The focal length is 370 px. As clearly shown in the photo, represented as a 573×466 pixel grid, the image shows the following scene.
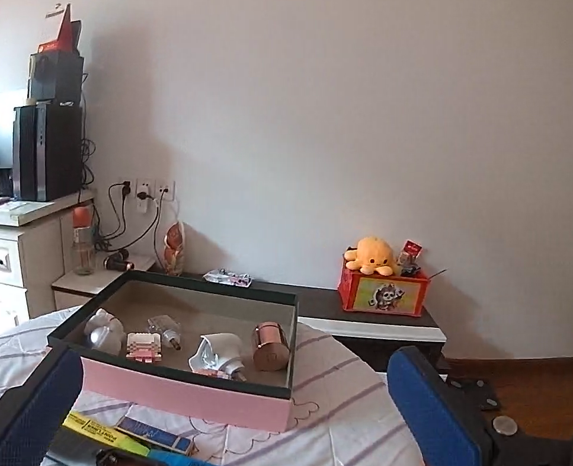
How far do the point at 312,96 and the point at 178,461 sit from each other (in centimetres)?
136.1

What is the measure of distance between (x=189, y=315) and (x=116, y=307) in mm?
117

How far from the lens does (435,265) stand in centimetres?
154.9

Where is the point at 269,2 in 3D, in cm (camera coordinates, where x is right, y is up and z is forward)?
(-3.5, 95.1, 129.2)

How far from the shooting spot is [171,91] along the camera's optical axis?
4.493 feet

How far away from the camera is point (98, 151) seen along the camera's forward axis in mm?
1416

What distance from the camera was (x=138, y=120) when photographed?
1.39 meters

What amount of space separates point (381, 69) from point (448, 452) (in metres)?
1.52

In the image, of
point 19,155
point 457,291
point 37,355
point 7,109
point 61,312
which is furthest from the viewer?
point 457,291

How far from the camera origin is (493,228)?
151.3 centimetres

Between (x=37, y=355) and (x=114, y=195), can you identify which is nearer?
(x=37, y=355)

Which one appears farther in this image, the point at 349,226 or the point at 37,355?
the point at 349,226

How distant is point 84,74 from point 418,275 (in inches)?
64.87

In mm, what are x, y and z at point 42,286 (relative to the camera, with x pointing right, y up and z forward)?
(-866, -188, 1090)

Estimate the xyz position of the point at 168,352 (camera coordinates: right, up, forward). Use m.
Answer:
(-0.152, -0.157, 0.444)

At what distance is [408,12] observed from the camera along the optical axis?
1.30 m

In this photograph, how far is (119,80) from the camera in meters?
1.35

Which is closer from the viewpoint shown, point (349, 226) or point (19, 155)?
point (19, 155)

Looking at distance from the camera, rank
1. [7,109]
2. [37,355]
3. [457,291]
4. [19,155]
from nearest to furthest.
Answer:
[37,355], [19,155], [7,109], [457,291]

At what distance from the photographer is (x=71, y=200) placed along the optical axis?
4.128 feet

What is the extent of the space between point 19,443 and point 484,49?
183.6 centimetres

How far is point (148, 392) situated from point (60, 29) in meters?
1.38

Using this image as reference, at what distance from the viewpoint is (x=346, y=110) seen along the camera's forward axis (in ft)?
4.60
